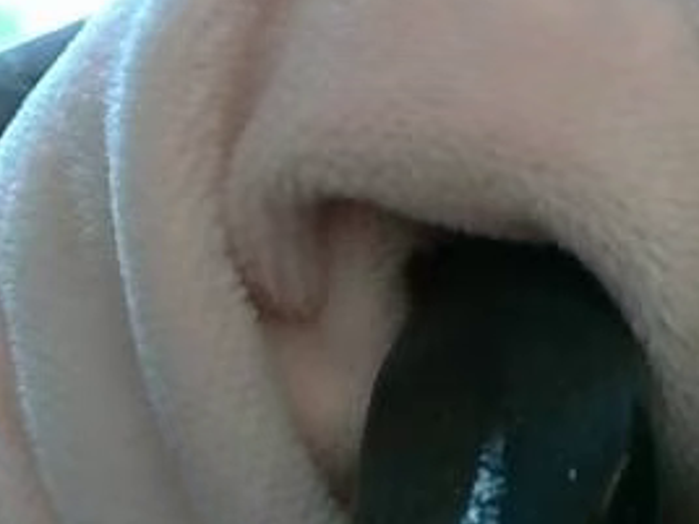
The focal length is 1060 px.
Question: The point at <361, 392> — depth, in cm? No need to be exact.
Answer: The depth at the point at <361, 392> is 7 cm.

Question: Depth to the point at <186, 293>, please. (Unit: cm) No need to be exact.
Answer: The camera sees the point at <186, 293> at a depth of 7 cm.

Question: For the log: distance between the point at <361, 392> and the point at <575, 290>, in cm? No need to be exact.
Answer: The distance from the point at <361, 392> to the point at <575, 290> is 2 cm.

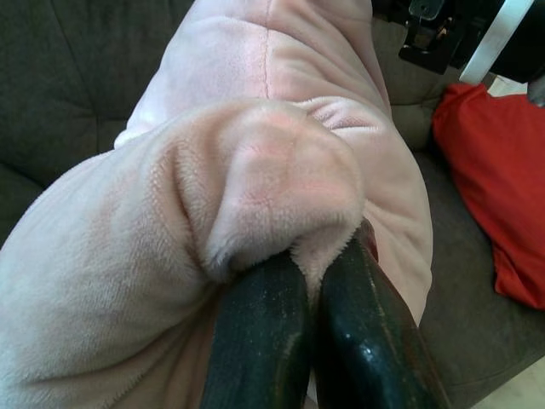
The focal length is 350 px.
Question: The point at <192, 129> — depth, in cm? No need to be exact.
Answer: The depth at the point at <192, 129> is 7 cm.

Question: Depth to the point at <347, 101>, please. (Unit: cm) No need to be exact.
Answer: The camera sees the point at <347, 101> at a depth of 15 cm.

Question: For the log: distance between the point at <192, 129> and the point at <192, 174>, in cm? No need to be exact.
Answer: The distance from the point at <192, 129> to the point at <192, 174> is 1 cm.

